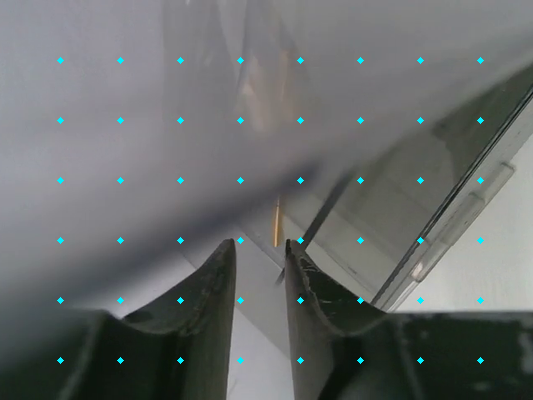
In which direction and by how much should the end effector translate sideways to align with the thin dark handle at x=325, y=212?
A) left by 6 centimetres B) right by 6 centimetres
B)
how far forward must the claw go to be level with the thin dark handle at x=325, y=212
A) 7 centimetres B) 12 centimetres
B)
